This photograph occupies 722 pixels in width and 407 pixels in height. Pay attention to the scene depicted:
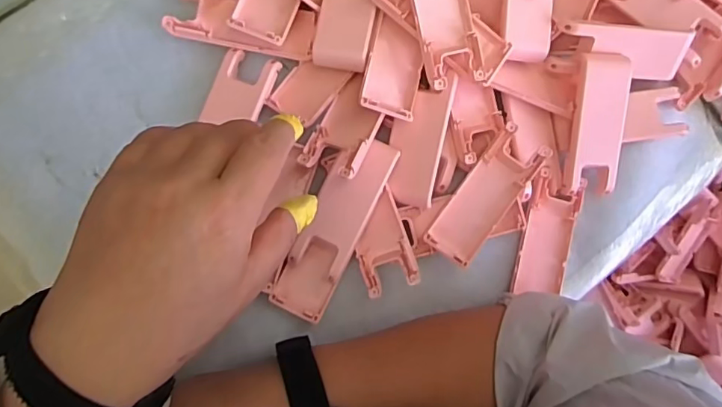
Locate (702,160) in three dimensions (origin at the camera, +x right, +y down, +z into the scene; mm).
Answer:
(277, -35, 434)

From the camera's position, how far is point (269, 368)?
1.060 ft

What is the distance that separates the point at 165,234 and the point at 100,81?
21.2cm

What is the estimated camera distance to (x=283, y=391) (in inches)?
12.18

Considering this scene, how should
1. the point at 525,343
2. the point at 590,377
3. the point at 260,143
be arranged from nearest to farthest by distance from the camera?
1. the point at 260,143
2. the point at 590,377
3. the point at 525,343

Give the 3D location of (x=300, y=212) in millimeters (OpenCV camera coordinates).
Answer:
(-30, 4, 264)

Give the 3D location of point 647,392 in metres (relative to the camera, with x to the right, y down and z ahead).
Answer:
(0.147, 0.097, 0.274)

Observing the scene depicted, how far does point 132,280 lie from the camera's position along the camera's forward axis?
0.676 ft

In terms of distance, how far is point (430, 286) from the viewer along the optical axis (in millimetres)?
397

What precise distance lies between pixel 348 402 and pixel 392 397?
0.027m

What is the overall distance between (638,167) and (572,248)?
0.079 m

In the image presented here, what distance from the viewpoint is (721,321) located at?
607 mm

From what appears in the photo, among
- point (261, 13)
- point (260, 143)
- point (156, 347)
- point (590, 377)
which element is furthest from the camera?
point (261, 13)

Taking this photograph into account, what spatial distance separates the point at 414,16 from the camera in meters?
0.353

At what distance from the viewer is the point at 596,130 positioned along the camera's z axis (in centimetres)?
39.9

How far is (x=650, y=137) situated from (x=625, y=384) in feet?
0.672

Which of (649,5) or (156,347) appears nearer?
(156,347)

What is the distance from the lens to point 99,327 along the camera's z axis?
0.205m

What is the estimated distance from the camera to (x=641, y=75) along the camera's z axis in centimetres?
41.8

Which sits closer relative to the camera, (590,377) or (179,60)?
(590,377)

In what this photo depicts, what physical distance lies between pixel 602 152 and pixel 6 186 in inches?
16.43

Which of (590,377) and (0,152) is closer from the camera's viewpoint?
(590,377)

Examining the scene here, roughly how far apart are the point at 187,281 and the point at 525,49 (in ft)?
0.967
